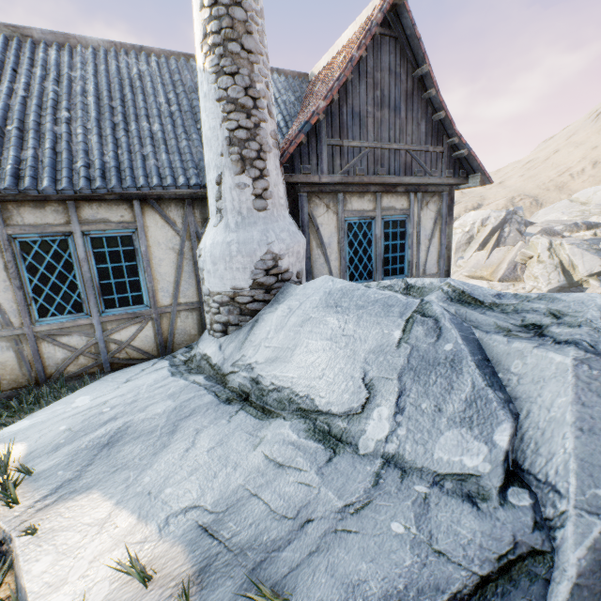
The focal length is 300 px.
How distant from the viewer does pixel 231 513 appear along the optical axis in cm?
210

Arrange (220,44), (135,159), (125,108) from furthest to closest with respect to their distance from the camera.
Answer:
(125,108) → (135,159) → (220,44)

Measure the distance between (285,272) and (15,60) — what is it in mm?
5802

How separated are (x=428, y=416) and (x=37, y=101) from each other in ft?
22.5

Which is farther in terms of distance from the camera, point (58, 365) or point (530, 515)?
point (58, 365)

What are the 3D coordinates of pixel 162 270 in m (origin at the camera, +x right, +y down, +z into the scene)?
(-2.35, -0.51, 5.14)

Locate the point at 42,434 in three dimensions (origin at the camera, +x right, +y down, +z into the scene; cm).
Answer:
(-275, 143, 321)

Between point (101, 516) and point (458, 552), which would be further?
point (101, 516)

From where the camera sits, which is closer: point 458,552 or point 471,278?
point 458,552

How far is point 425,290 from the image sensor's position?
382 centimetres

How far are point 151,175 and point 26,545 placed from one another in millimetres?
4412

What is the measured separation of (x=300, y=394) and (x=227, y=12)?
15.7 ft

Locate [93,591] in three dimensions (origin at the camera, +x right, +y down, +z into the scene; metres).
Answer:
(-1.24, 1.74, 1.79)

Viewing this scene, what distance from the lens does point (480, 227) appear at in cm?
3111

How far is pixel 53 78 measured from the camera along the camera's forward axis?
5031mm

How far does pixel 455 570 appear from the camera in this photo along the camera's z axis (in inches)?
64.2

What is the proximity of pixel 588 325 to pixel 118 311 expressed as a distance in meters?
5.86

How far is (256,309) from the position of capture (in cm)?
435

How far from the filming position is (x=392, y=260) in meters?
6.33

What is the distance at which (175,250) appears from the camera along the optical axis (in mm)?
5160

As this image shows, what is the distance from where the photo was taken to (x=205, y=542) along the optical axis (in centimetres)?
195

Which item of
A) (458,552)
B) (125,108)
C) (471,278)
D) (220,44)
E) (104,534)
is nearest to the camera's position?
(458,552)

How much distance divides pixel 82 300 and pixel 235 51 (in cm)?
423
